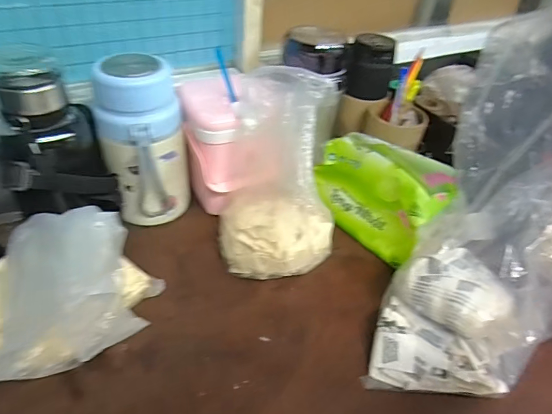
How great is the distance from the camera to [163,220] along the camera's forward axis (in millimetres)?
516

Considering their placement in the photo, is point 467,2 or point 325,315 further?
point 467,2

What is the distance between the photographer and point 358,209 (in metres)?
0.52

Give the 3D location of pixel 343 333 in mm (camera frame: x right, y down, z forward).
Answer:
(71, 132, 421)

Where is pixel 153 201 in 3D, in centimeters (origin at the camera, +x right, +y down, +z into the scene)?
(-14.9, -0.7, 49.0)

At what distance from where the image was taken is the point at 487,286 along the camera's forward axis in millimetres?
394

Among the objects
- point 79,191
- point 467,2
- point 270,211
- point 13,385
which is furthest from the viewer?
point 467,2

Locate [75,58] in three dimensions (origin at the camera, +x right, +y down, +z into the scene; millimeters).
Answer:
(-233, -172, 468)

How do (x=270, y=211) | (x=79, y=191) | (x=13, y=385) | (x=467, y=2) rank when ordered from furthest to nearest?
1. (x=467, y=2)
2. (x=270, y=211)
3. (x=79, y=191)
4. (x=13, y=385)

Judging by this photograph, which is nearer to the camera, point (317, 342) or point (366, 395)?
point (366, 395)

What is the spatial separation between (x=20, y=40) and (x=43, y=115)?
11.5cm

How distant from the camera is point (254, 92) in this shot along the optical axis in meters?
0.44

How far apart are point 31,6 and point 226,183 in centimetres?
27.6

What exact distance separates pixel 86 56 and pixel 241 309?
34.5cm

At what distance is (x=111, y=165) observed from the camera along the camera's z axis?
46.9 centimetres

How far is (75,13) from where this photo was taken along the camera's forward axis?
44.7cm

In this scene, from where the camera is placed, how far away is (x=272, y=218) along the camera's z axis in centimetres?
47.2

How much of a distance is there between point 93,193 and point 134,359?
17.6 centimetres

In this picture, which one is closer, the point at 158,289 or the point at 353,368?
the point at 353,368

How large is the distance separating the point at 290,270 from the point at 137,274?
16.6cm

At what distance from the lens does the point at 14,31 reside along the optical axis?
425 millimetres

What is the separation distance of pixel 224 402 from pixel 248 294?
0.399 ft

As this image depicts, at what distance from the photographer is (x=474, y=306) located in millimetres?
379
